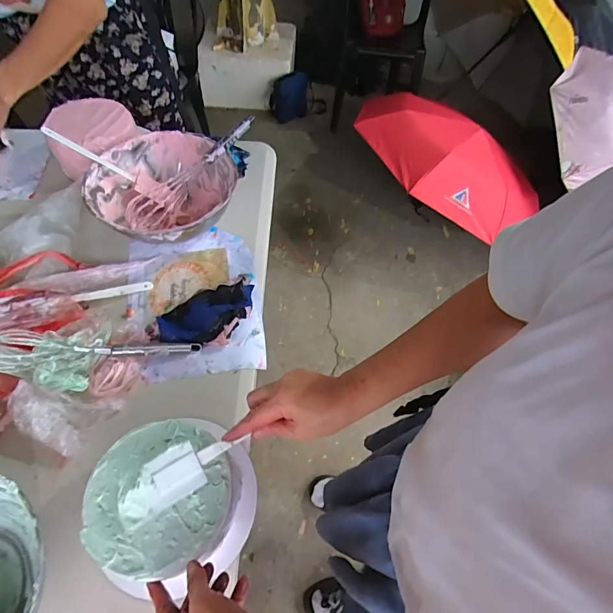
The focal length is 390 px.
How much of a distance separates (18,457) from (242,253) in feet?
1.410

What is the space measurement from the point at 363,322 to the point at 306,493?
63.9 cm

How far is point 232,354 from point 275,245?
1131 millimetres

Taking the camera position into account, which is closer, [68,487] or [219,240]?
[68,487]

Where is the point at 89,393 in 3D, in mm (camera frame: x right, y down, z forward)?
(-292, 117, 523)

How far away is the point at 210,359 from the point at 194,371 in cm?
2.8

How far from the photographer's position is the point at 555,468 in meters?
0.182

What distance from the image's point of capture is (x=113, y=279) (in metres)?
0.647

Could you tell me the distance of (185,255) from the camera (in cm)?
68.5

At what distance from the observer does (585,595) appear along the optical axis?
154mm

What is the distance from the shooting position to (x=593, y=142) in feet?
4.675

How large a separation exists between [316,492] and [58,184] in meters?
1.013

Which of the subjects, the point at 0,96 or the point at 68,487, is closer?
the point at 68,487

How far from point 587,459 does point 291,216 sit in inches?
66.92

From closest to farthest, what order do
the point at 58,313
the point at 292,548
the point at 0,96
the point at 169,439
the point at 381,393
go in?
the point at 381,393 → the point at 169,439 → the point at 58,313 → the point at 0,96 → the point at 292,548

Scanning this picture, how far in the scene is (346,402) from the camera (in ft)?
1.252

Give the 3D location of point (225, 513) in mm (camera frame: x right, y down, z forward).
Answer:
(-84, 214, 400)

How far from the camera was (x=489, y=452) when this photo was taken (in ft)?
0.703

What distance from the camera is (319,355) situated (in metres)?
1.433

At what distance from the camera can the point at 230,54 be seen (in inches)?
80.44

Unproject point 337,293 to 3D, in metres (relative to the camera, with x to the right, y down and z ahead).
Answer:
(0.125, -0.050, 1.548)

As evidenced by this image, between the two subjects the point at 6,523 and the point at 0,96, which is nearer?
the point at 6,523

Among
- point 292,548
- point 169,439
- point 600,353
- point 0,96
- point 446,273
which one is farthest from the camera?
point 446,273
